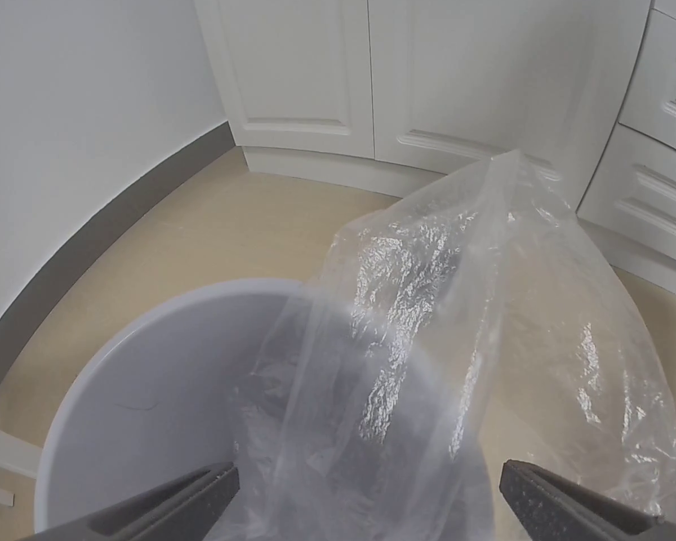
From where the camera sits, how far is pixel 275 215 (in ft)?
2.120

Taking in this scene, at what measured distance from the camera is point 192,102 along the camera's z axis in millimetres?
793

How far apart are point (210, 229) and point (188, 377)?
52.0 centimetres

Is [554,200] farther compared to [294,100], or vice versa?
[294,100]

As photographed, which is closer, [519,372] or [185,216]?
[519,372]

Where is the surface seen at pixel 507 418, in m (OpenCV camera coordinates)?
(0.212, 0.181, 0.295)

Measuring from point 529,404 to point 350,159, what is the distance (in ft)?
1.882

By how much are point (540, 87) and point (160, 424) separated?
23.76 inches

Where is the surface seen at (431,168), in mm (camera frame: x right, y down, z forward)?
(176, -201, 539)

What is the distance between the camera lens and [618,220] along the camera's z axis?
378mm

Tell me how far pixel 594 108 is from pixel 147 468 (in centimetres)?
66.4

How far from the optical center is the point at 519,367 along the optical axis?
338 millimetres

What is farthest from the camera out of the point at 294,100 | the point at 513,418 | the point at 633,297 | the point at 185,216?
the point at 185,216

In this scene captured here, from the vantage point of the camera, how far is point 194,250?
0.603 metres

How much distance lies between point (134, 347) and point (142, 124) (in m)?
0.794

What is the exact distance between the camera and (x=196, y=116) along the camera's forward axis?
82.3cm

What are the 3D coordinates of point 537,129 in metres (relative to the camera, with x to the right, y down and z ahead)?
(0.308, -0.238, 0.386)

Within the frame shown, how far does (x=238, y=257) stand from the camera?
563 mm

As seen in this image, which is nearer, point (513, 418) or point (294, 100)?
point (513, 418)

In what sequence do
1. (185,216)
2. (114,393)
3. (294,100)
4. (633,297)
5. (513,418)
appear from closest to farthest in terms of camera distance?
1. (114,393)
2. (513,418)
3. (633,297)
4. (294,100)
5. (185,216)

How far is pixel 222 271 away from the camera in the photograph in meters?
0.541

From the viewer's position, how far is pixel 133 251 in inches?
25.41

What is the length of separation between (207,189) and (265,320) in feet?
2.416
